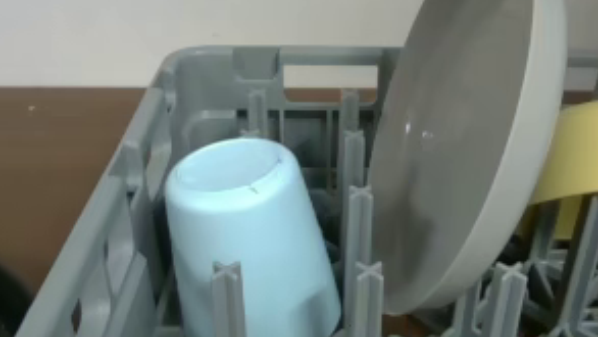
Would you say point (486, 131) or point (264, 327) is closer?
point (264, 327)

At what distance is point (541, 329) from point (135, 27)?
1.429 feet

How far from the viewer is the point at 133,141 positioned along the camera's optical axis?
1.047 ft

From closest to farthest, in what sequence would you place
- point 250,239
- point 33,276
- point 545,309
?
point 250,239, point 545,309, point 33,276

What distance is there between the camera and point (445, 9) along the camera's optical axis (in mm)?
364

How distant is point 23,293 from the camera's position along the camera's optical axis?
356 mm

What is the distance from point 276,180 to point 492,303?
0.323 feet

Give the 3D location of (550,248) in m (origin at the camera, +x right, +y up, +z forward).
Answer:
(0.145, -0.046, 0.374)

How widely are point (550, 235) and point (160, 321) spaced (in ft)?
0.72

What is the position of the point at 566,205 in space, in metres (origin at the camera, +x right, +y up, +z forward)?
(0.153, -0.021, 0.371)

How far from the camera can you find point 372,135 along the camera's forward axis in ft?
1.45

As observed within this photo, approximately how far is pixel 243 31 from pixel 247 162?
1.122 feet

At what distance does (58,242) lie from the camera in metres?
0.42

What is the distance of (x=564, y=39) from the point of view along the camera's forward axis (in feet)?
0.77

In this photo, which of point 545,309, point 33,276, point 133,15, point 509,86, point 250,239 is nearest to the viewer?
point 250,239

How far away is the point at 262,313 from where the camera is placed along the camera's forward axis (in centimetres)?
28.4

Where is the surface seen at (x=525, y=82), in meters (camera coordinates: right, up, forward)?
(0.079, 0.030, 0.225)

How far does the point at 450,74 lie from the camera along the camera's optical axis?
14.47 inches

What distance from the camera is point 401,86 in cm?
39.7

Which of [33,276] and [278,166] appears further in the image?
[33,276]

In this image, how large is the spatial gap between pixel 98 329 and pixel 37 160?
28.9cm

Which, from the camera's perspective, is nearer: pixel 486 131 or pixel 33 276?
pixel 486 131

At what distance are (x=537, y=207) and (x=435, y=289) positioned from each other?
0.487 feet
